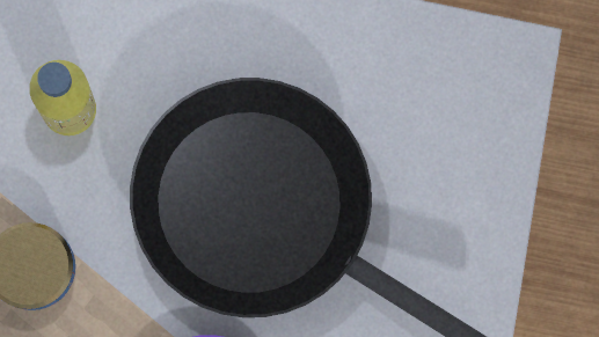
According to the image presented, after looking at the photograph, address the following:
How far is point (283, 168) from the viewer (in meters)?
1.215

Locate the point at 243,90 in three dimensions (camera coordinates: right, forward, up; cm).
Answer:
(-5.6, 119.5, 7.8)

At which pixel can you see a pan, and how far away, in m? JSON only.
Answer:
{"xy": [264, 206], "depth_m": 1.207}

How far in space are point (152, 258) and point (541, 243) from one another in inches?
46.04

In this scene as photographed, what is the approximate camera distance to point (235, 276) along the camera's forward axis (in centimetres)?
119.2

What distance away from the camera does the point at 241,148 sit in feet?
3.984

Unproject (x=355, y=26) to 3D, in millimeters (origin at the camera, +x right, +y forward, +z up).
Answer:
(58, 1251, 150)

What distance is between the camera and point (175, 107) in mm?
1174

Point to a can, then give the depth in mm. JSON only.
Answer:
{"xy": [30, 266], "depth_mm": 1145}

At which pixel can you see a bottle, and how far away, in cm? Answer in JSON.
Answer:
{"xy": [63, 97], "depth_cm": 109.4}

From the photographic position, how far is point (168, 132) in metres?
1.187

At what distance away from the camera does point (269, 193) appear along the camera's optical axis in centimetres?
120.9

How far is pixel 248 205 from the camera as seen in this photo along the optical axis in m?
1.205

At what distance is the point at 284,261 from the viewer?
1199 mm
